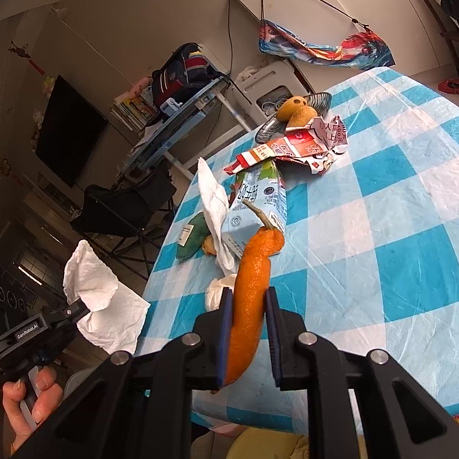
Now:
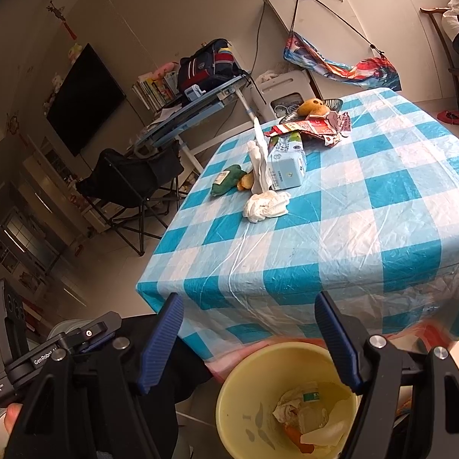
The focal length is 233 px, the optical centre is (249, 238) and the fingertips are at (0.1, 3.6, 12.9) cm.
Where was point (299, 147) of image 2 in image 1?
[273, 190]
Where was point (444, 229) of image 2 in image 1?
out of view
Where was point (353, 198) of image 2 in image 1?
[357, 293]
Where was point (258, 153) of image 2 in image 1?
[215, 210]
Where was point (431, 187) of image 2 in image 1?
out of view
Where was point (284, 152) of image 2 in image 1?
[249, 207]
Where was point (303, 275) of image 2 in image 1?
[273, 425]
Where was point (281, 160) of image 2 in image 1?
[241, 228]
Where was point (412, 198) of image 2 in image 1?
[454, 301]
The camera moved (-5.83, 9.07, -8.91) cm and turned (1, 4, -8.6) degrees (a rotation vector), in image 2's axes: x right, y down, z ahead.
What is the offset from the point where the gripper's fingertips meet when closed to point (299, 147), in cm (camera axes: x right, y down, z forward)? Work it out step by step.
Same point in image 1: (273, 190)
Lens distortion: too large to triangulate
Estimated depth: about 31.0 cm
Right of the camera: about 7.2 cm
Down from the camera: about -12.9 cm
Offset = (right, down, depth) - fingertips = (7.2, -12.9, 31.0) - (0.1, 3.6, 12.9) = (7.1, -16.5, 18.1) cm
If I closed now, would that point be between the fingertips? no
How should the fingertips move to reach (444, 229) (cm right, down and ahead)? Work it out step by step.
Same point in image 1: out of view, so can't triangulate
Estimated depth: about 14.2 cm
Right of the camera: about 16.1 cm
Down from the camera: about -0.7 cm
Offset = (right, down, depth) - fingertips = (16.1, -0.7, 14.2) - (0.1, 3.6, 12.9) = (16.0, -4.3, 1.3) cm
If I closed now, would that point be between the fingertips? no
